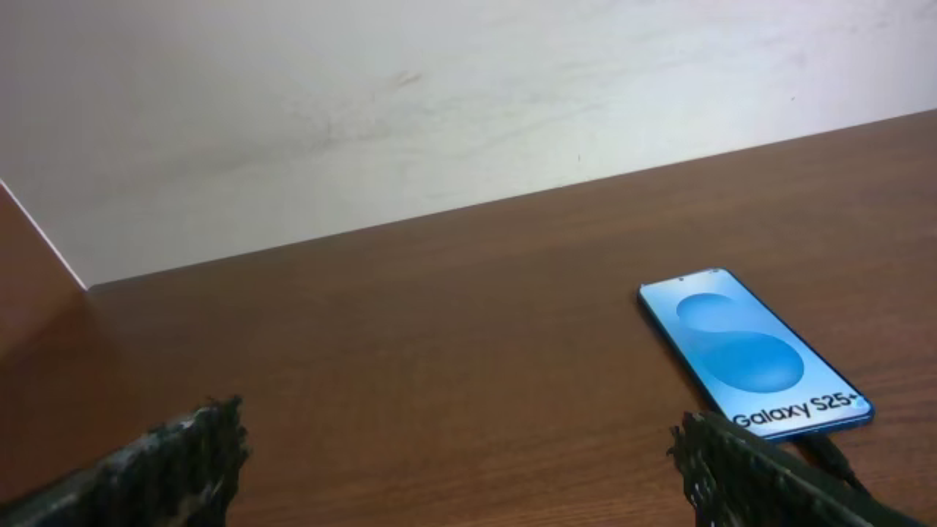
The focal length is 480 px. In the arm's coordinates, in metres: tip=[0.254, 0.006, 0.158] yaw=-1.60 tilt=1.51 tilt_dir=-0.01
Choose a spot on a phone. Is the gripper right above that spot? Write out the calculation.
Phone: pixel (776, 388)
Where the gripper would land: below the picture
Error right in the picture: about 0.150 m
Error up in the picture: about 0.139 m
Picture right, in the arm's axes = (cos(yaw), sin(yaw)) = (cos(-1.60), sin(-1.60)) = (-0.029, -1.000)
Picture up, in the arm's axes = (-sin(yaw), cos(yaw)) = (1.000, -0.029)
Move = error right * picture right + error up * picture up = 0.150 * (-0.029, -1.000) + 0.139 * (1.000, -0.029) = (0.135, -0.154) m
Target = tip + move = (0.254, 0.006) + (0.135, -0.154) = (0.389, -0.148) m
Distance to move = sqrt(0.135^2 + (-0.154)^2) = 0.205 m
Lined up (within 0.02 m)? 0.205 >= 0.02, so no
